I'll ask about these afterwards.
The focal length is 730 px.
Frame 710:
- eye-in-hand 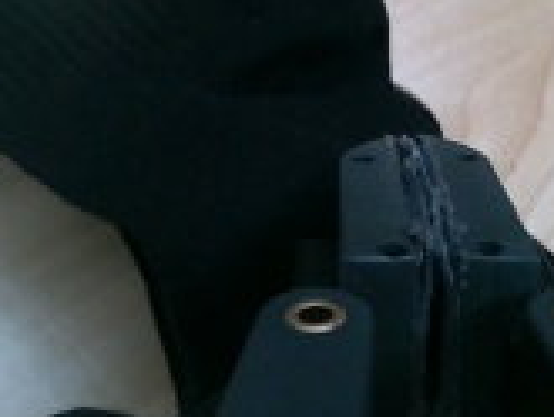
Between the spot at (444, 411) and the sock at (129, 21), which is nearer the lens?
the spot at (444, 411)
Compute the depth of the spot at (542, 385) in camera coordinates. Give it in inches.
2.8 in
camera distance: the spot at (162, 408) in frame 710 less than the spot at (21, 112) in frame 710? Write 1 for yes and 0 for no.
0
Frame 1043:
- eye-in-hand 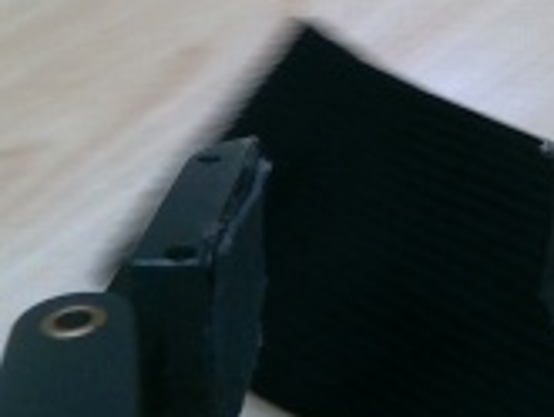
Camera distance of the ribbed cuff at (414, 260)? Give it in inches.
6.1 in
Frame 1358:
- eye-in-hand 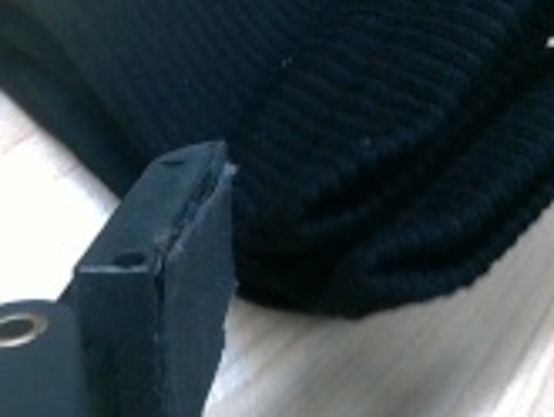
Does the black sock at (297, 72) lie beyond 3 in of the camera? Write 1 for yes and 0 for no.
1
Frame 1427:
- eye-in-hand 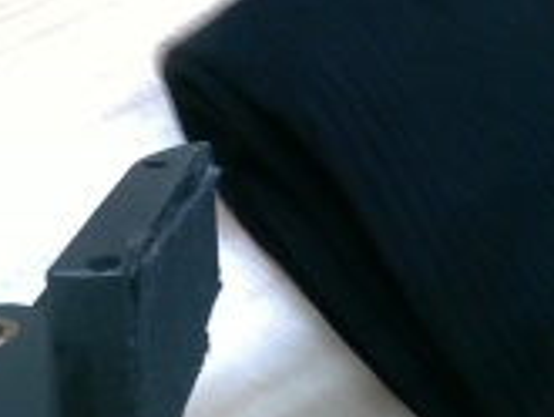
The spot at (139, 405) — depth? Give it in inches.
2.9 in
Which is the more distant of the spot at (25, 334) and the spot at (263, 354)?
the spot at (263, 354)
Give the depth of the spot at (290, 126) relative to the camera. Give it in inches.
4.8 in
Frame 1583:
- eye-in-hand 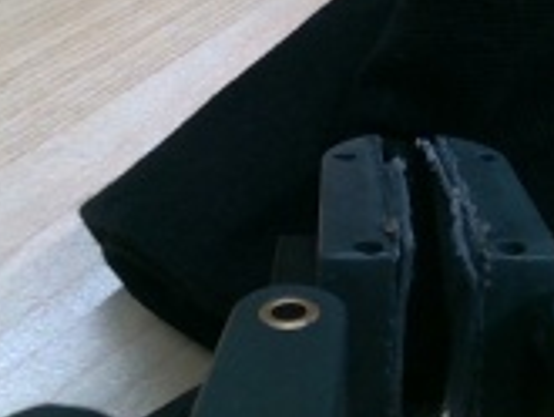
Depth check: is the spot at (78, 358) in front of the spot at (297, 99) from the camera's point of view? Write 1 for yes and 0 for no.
0
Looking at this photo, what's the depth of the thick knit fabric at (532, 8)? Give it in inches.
3.5 in
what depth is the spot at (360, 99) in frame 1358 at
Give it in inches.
4.3 in
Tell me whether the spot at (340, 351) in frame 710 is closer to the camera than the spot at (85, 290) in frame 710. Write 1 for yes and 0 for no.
1
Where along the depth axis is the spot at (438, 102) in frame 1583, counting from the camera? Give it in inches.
3.8 in
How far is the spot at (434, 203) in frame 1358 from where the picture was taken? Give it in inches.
4.3 in
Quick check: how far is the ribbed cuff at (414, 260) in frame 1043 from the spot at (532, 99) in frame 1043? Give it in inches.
2.3 in
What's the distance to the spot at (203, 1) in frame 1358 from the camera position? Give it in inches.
5.7 in
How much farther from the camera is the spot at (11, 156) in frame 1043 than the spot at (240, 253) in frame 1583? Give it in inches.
3.0 in
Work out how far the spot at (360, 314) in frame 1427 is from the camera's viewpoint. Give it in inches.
4.8 in
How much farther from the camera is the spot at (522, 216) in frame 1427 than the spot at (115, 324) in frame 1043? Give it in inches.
2.3 in
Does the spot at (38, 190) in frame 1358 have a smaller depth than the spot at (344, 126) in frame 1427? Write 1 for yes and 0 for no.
0
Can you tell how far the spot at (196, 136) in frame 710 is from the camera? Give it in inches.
5.5 in
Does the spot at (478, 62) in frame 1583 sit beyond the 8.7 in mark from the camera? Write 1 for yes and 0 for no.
0
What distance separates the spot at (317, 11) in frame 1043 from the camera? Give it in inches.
7.6 in
